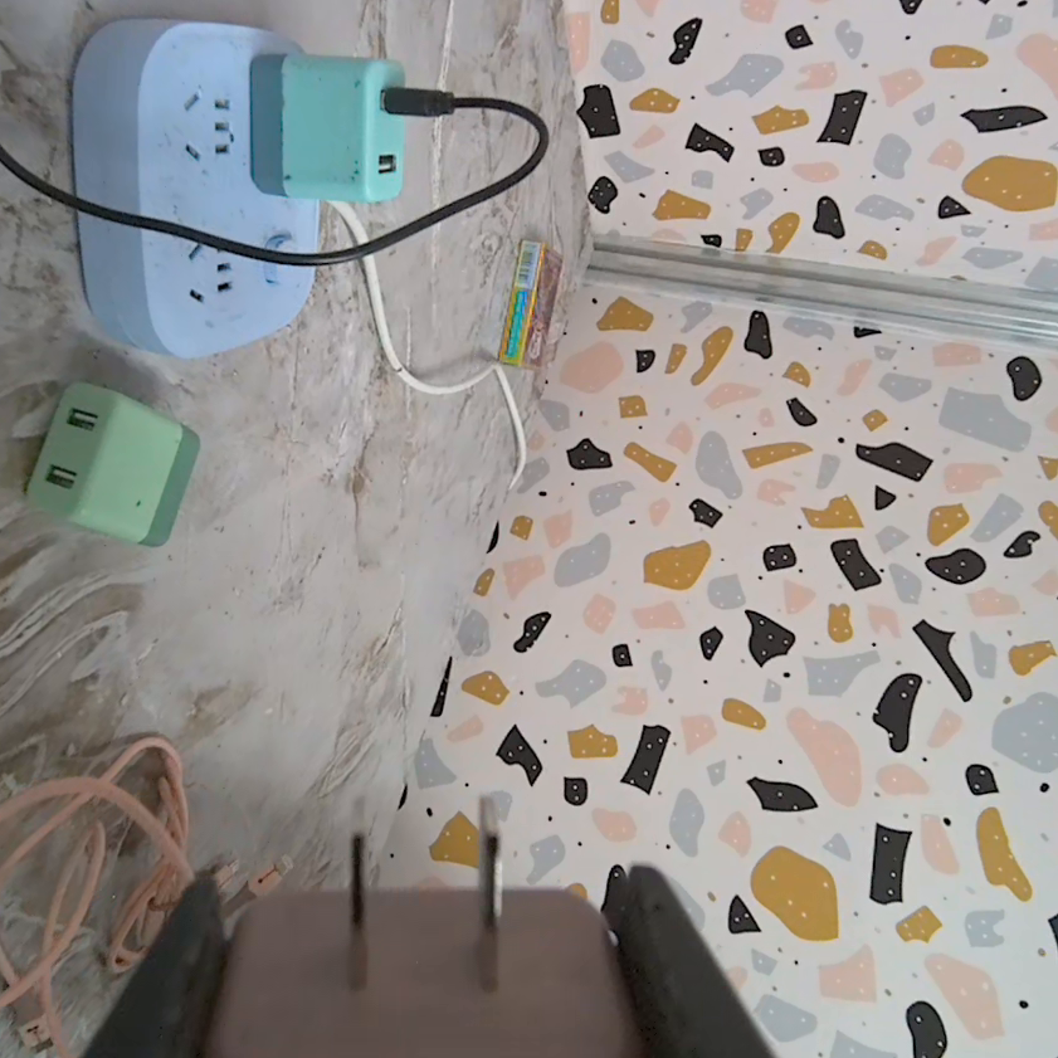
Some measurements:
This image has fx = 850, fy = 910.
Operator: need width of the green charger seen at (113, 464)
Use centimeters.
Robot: 4.8 centimetres.
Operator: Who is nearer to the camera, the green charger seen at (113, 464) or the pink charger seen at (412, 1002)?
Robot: The pink charger.
